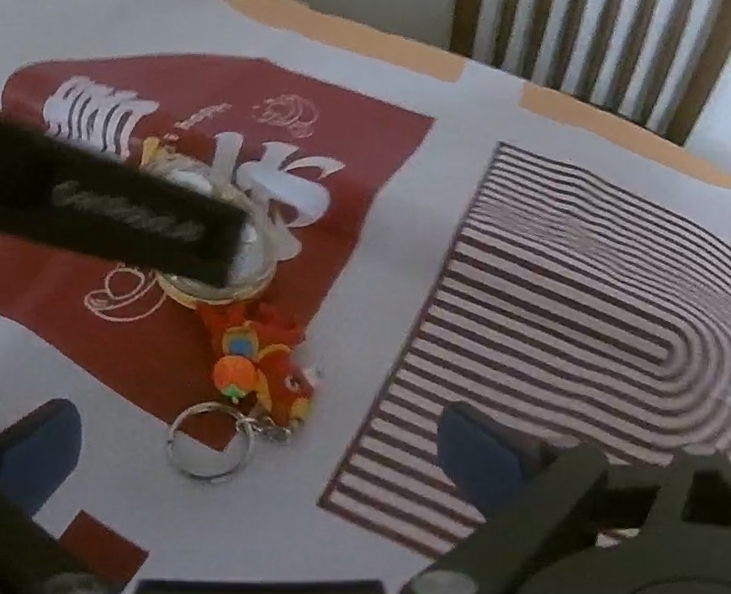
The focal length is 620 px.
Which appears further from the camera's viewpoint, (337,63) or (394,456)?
(337,63)

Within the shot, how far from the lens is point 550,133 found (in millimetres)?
339

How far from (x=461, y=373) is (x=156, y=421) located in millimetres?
113

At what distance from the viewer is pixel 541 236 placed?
10.62 inches

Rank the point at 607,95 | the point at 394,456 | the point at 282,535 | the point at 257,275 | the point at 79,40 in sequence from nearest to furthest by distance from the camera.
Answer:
1. the point at 282,535
2. the point at 394,456
3. the point at 257,275
4. the point at 79,40
5. the point at 607,95

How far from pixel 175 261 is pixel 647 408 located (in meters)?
0.19

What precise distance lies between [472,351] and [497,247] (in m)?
0.05

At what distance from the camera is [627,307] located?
0.821 feet

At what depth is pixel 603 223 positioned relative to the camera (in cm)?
29.6

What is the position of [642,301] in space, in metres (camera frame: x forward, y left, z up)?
(0.253, -0.121, -0.003)

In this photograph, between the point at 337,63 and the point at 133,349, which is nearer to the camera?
the point at 133,349

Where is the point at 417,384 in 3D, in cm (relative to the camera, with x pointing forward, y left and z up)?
(23.0, -2.0, -3.2)

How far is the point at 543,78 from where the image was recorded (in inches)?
38.41

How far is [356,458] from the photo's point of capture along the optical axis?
8.32 inches

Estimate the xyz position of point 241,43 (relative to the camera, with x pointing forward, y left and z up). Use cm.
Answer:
(36.0, 7.4, 15.7)

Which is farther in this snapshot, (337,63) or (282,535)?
(337,63)

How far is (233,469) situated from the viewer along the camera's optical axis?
0.665ft

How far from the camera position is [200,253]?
0.439ft

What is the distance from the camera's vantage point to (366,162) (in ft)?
0.94

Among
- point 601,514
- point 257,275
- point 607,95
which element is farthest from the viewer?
point 607,95

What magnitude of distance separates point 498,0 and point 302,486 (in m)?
0.90

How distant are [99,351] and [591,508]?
189mm

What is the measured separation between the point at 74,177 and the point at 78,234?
1.1 centimetres
